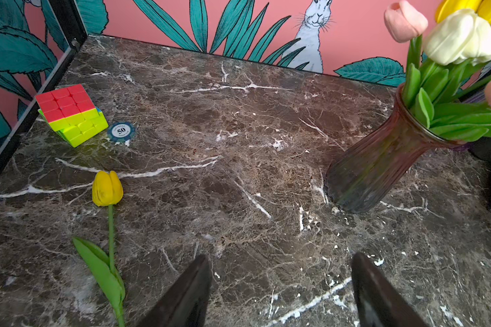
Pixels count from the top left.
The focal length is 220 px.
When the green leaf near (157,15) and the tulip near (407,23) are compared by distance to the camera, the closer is the tulip.
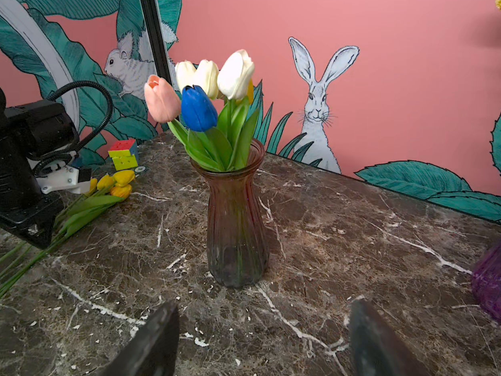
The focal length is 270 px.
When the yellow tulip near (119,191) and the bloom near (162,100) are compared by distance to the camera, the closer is the bloom.
